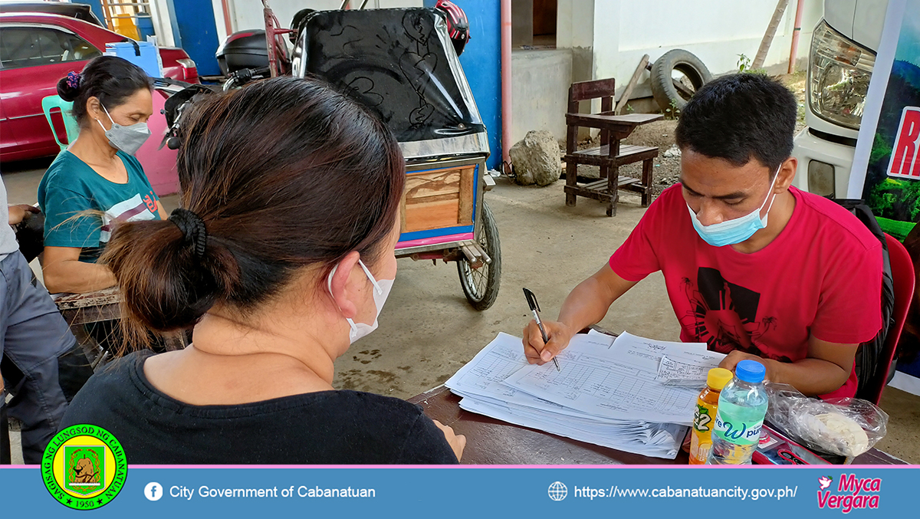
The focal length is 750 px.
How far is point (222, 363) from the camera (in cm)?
82.9
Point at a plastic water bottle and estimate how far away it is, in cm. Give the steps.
Position in the image: (740, 416)
Endpoints: (727, 464), (754, 361)
Apparent span = sqrt((754 - 727)^2 + (464 - 361)^2) = 106 px
Real span ≈ 13.0 cm
Depth = focal length * real span / apparent span = 750 * 13.0 / 106 = 92.0 cm
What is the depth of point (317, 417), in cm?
78.1
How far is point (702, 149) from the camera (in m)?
1.25
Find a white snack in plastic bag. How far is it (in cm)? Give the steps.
Position in the image: (826, 421)
Endpoints: (767, 407), (884, 435)
Apparent span = sqrt((884 - 767)^2 + (435 - 407)^2) = 120 px
Real span ≈ 16.1 cm
Depth = focal length * real span / apparent span = 750 * 16.1 / 120 = 100.6 cm
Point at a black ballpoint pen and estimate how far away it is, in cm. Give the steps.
Position in the image: (538, 322)
Endpoints: (525, 288), (560, 372)
Apparent span = sqrt((560 - 525)^2 + (372 - 288)^2) = 91 px
Real span ≈ 15.9 cm
Depth = focal length * real span / apparent span = 750 * 15.9 / 91 = 131.0 cm
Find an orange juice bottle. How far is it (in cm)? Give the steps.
Position in the image: (707, 415)
Endpoints: (694, 464), (718, 368)
Apparent span = sqrt((718 - 694)^2 + (464 - 368)^2) = 99 px
Real span ≈ 12.6 cm
Depth = focal length * real span / apparent span = 750 * 12.6 / 99 = 95.5 cm
